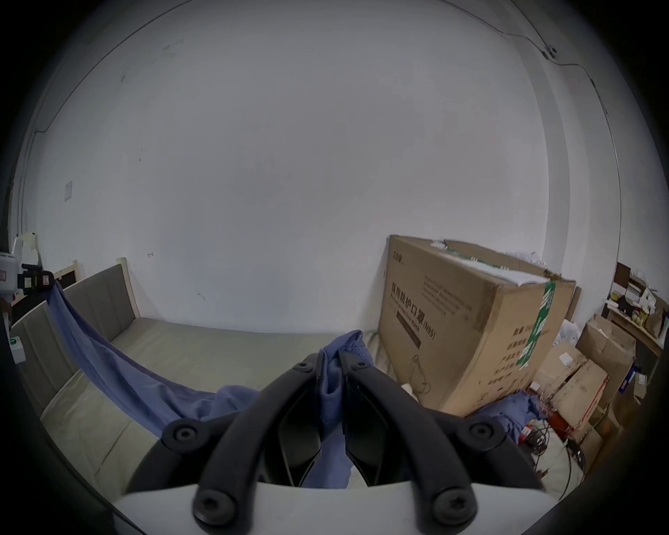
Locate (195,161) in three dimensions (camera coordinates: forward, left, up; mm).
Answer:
(677, 642, 493)

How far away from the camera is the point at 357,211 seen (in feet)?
2.657

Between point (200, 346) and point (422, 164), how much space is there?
51.40 inches

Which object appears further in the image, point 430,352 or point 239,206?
point 239,206

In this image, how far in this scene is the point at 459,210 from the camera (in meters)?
0.829

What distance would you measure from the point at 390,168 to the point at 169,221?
1.073m

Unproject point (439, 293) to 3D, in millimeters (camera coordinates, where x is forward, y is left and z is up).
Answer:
(463, -270, -64)

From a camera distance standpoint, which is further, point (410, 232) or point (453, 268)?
point (410, 232)

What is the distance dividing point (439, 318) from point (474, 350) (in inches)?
5.82

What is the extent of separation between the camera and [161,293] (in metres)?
0.837

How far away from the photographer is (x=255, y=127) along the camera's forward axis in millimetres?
669

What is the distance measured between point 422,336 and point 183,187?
3.763 ft

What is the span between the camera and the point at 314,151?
72.4 cm

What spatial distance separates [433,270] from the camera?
49.7cm

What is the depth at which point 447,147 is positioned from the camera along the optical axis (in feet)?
2.420

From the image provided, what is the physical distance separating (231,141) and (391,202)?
75.9 centimetres

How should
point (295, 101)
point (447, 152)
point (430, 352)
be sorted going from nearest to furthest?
point (430, 352), point (295, 101), point (447, 152)

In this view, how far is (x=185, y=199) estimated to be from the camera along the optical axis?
2.375 feet

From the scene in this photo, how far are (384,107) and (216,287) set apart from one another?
115.1 cm

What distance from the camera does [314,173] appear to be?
75.2 centimetres

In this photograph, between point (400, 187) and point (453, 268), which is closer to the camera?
point (453, 268)

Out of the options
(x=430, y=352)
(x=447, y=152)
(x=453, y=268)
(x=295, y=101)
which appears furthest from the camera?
(x=447, y=152)

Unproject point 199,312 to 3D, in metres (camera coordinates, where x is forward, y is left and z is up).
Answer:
(0.883, 0.719, -0.239)
